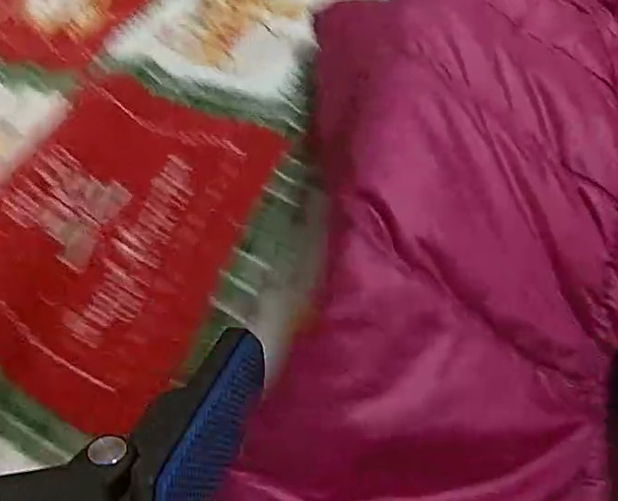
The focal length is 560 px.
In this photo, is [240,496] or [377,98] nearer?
[240,496]

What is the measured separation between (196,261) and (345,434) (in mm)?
63

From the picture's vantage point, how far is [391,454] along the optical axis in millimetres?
89

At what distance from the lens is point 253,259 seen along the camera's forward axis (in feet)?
0.451

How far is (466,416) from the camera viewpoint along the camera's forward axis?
91 millimetres

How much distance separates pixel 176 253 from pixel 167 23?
0.100 meters

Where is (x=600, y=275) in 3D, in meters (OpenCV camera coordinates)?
(0.058, 0.006, 0.102)

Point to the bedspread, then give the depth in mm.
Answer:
(69,150), 152 mm

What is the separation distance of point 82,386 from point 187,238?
45 millimetres

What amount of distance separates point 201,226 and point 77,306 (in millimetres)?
38

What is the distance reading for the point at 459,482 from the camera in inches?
3.53

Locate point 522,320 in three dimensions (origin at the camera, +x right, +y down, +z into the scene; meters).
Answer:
(0.039, 0.014, 0.098)

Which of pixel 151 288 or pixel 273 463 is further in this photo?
pixel 151 288

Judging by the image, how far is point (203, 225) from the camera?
0.142 m

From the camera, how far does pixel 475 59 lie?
0.120 metres

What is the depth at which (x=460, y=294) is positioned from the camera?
10.0 cm

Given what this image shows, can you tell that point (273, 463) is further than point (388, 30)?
No

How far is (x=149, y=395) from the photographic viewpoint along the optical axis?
0.384 ft
